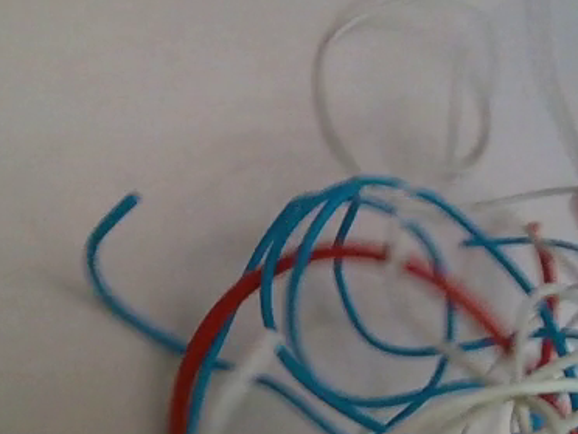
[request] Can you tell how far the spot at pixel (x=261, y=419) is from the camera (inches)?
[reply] 4.5
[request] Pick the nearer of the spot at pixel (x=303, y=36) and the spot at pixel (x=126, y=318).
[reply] spot at pixel (x=126, y=318)
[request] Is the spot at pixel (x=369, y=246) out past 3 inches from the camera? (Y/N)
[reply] Y.
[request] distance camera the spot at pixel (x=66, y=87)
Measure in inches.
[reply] 4.3
